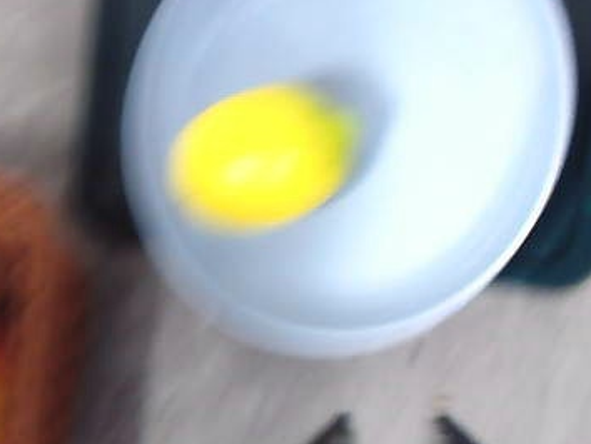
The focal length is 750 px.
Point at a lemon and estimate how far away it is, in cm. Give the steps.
Location: (262, 156)
Endpoints: (245, 92), (281, 224)
Size in the image = √((281 − 245)² + (224 − 92)²) = 137 px
True size ≈ 5.4 cm
Depth = focal length × true size / size in the image = 750 × 5.4 / 137 = 29.6 cm
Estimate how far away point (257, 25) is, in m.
0.35
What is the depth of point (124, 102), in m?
0.39
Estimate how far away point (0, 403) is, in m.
0.34
